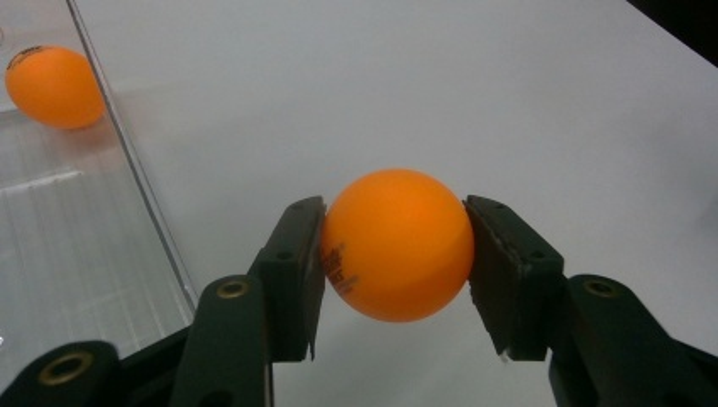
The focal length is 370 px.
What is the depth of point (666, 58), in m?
0.396
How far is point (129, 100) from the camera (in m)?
0.223
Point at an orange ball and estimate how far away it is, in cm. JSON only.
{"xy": [397, 233], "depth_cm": 7.0}
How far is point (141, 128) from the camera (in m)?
0.215
